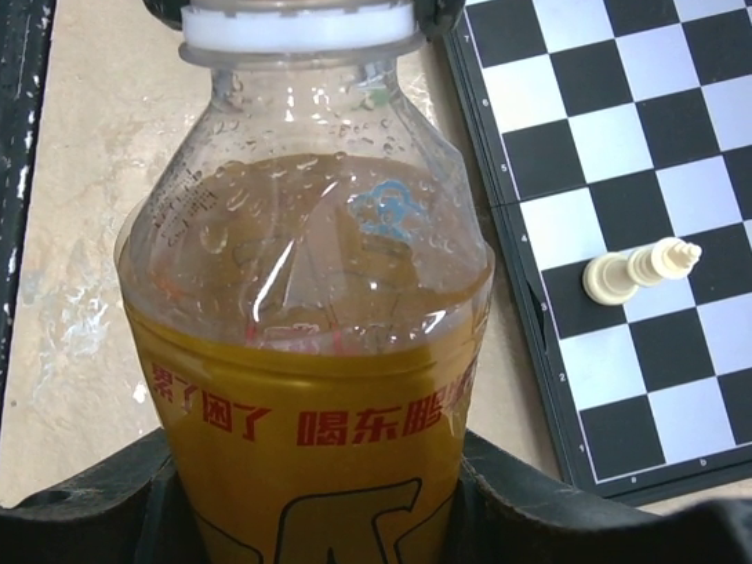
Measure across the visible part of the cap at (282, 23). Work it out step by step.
True size ~ 2.9 cm
Edges: (182, 23), (417, 23)
Size in the image = 417 - 182 = 235 px
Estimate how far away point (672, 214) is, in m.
0.269
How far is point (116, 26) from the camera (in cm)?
29.7
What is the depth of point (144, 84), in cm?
29.4
